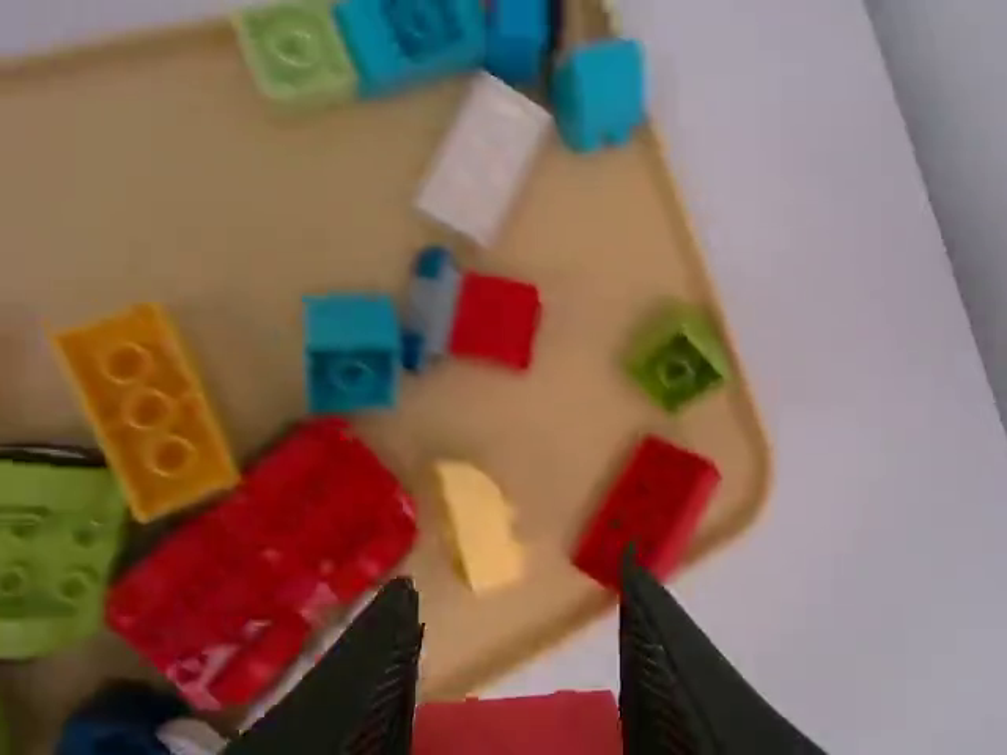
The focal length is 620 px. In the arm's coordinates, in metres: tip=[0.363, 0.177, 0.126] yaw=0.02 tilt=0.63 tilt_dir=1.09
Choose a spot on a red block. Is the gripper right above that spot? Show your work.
Red block: at (516, 727)
Where the gripper would land: (400, 514)
Gap right in the image ~ -0.003 m
Gap up in the image ~ -0.015 m
Image right, in the arm's axes = (cos(yaw), sin(yaw)) = (cos(0.02), sin(0.02)) = (1.000, 0.020)
Image up, in the arm's axes = (-sin(yaw), cos(yaw)) = (-0.020, 1.000)
Move = gap right * image right + gap up * image up = -0.003 * (1.000, 0.020) + (-0.015) * (-0.020, 1.000) = (-0.003, -0.015) m
Goal = tip + move = (0.363, 0.177) + (-0.003, -0.015) = (0.360, 0.162) m
Length of the move = sqrt((-0.003)**2 + (-0.015)**2) = 0.015 m
Lined up (within 0.02 m)? 0.015 < 0.02, so yes
